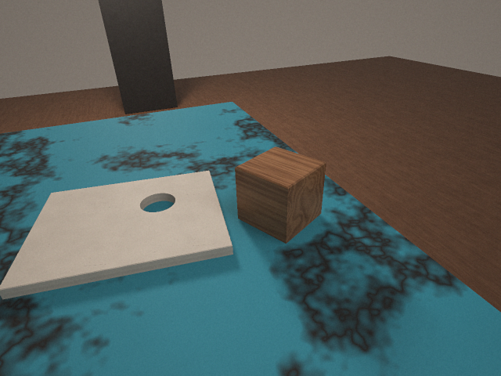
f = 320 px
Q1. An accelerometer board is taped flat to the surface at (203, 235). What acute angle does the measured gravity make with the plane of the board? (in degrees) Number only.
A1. 90

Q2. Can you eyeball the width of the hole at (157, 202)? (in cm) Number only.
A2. 3.1

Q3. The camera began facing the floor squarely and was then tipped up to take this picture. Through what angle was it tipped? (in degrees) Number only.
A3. 59

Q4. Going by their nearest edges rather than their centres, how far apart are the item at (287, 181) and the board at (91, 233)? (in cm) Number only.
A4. 1.3

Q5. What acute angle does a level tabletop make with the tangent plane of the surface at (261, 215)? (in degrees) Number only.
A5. 90

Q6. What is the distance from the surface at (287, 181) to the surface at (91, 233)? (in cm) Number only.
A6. 15.9

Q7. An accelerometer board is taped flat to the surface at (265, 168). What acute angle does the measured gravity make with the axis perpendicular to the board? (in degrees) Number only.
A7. 0

